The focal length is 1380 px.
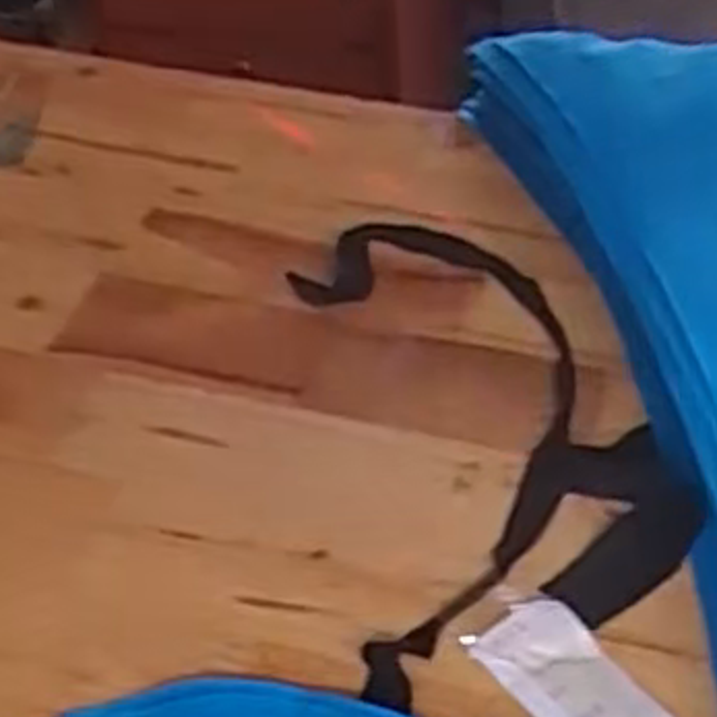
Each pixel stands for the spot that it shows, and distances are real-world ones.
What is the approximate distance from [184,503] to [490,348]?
215 millimetres

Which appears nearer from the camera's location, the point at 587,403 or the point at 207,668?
the point at 207,668

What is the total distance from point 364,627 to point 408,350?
206 mm

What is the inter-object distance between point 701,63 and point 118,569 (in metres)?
0.476

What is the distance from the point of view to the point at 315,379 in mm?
843

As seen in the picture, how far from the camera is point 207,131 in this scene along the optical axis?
1.058m

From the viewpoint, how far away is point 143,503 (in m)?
0.786

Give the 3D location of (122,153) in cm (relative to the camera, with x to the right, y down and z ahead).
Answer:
(-16.5, -14.3, 101.7)

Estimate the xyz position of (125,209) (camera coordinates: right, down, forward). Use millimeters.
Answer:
(-158, -100, 980)

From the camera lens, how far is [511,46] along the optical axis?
3.065 ft

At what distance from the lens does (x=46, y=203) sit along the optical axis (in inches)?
38.85

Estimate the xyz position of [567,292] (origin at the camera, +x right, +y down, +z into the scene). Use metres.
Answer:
(0.132, -0.042, 0.876)

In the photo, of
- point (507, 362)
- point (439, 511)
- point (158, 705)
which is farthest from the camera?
point (507, 362)

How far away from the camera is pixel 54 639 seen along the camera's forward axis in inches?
28.46

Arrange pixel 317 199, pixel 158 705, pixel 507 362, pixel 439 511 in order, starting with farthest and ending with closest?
pixel 317 199
pixel 507 362
pixel 439 511
pixel 158 705

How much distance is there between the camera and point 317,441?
2.674 feet

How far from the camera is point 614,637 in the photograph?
70.0 centimetres

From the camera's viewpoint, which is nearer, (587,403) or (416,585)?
(416,585)

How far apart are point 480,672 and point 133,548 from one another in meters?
0.206

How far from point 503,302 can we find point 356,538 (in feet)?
0.694

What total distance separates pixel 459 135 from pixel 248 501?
0.356 metres

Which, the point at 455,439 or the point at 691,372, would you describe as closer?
the point at 691,372

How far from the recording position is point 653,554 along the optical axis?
2.389 ft
